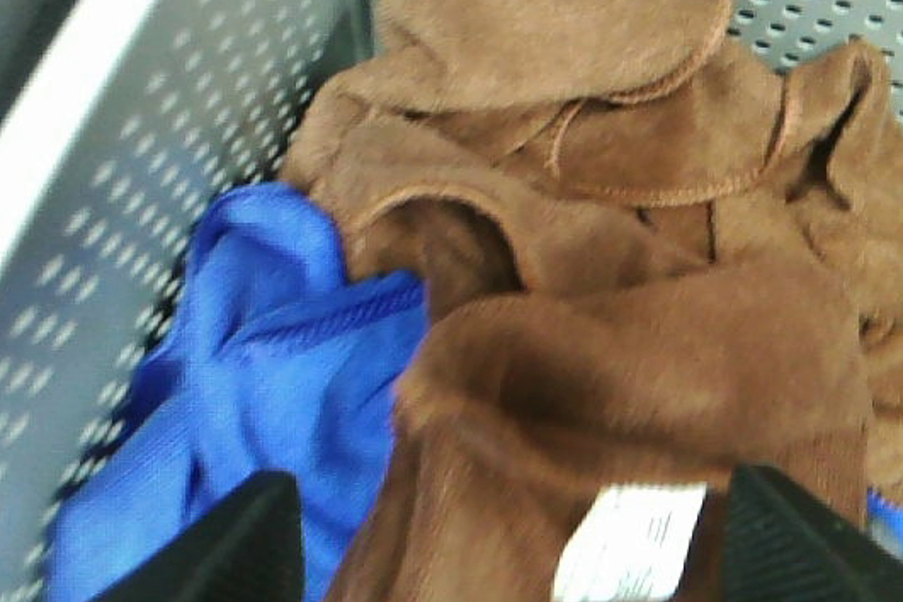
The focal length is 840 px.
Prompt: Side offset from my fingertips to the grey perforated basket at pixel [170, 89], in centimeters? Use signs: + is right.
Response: -6.9

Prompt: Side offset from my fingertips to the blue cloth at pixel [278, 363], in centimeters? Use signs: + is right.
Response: -5.5

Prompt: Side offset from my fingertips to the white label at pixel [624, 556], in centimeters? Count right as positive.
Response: 2.5

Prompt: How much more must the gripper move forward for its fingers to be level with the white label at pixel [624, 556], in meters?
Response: 0.047

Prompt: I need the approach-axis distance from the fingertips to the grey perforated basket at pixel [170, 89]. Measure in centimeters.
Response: 7.8

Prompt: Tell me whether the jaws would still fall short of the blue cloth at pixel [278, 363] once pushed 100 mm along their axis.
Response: Nope

